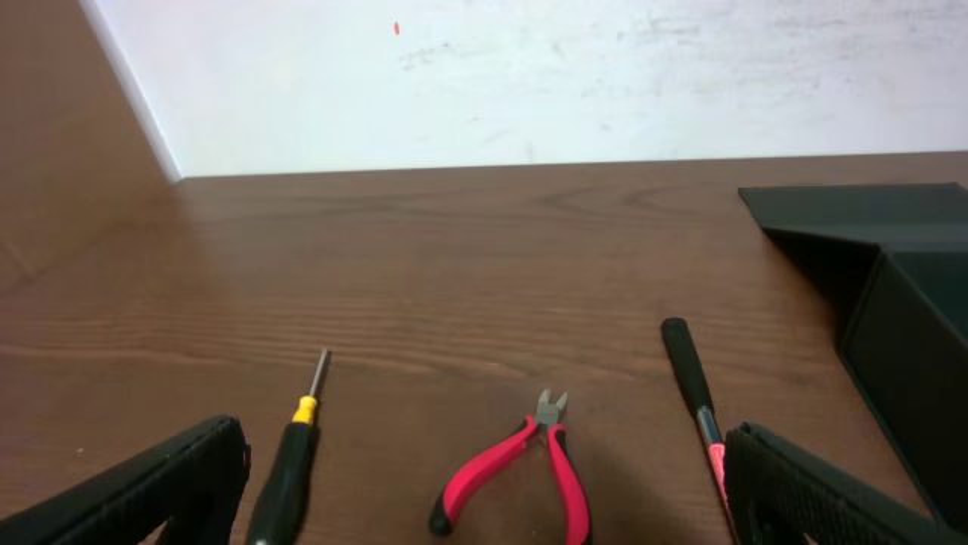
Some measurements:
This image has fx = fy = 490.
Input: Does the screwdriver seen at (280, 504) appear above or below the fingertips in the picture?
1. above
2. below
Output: 2
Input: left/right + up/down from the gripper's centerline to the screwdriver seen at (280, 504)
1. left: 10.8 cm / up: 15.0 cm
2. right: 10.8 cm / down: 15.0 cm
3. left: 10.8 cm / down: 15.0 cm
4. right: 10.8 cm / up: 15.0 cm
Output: 3
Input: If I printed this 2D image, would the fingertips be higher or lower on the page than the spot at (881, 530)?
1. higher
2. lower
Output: 1
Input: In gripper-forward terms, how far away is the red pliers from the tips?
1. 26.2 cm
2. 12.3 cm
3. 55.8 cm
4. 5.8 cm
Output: 2
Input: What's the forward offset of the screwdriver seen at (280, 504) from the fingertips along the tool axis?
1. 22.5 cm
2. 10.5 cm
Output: 2
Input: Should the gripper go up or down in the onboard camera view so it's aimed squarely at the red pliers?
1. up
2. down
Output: 2
